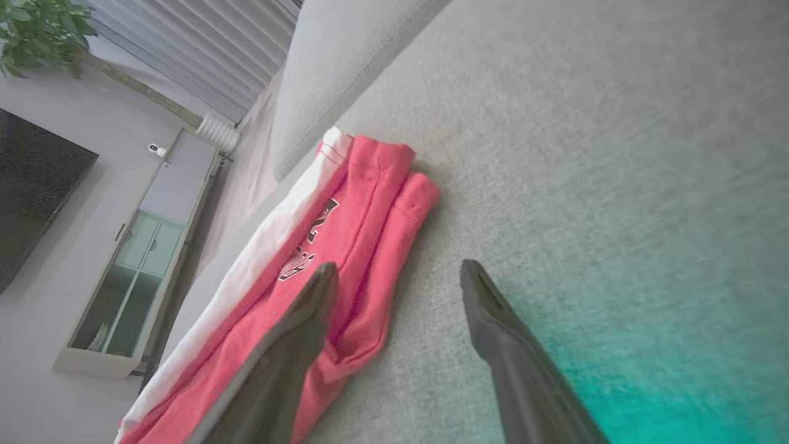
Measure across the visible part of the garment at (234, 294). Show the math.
Physical size ≈ 21.8 cm
Edge pixels: (157, 404), (348, 135)
Size in pixels = sqrt((348 - 157)^2 + (404 - 135)^2) = 330 px
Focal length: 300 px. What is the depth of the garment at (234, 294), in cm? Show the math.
Distance = focal length * physical size / size in pixels = 300 * 21.8 / 330 = 19.8 cm
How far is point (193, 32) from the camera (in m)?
2.96
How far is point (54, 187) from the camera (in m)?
1.92
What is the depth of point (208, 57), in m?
3.15
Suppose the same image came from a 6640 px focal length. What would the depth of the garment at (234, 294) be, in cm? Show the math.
Distance = focal length * physical size / size in pixels = 6640 * 21.8 / 330 = 438.6 cm
